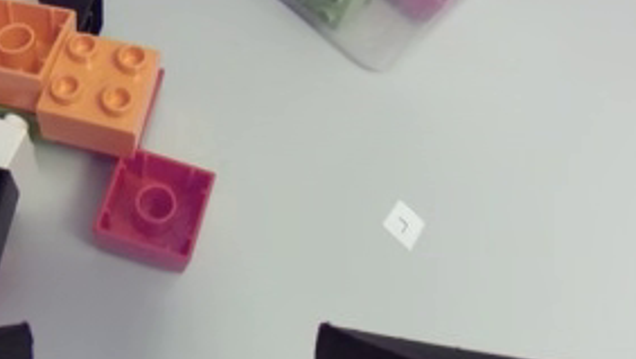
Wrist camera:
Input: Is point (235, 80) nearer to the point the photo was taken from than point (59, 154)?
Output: No
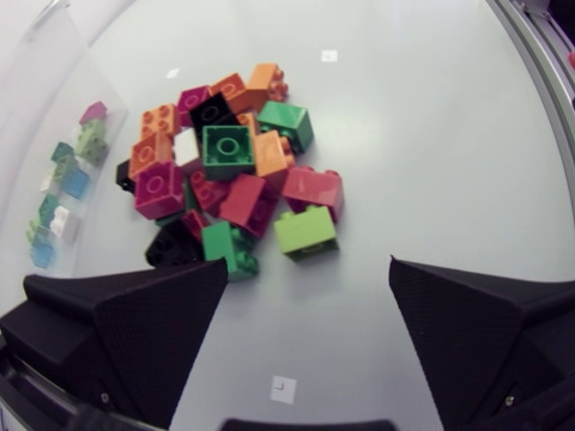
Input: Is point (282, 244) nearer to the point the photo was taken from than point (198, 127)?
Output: Yes
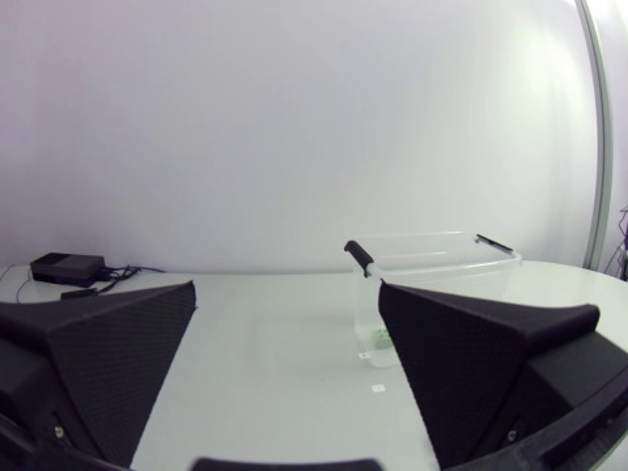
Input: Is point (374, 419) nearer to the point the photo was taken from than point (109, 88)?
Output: Yes
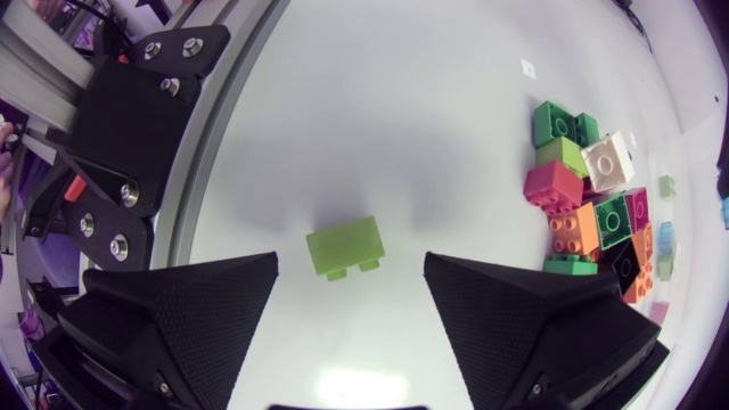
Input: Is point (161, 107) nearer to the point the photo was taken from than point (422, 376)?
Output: Yes
